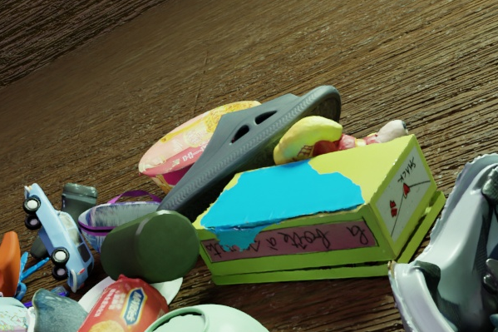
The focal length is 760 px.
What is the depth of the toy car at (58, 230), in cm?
100.0
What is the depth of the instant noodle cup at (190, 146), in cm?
102.8
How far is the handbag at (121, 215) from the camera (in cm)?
102.0
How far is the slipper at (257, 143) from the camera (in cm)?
90.7
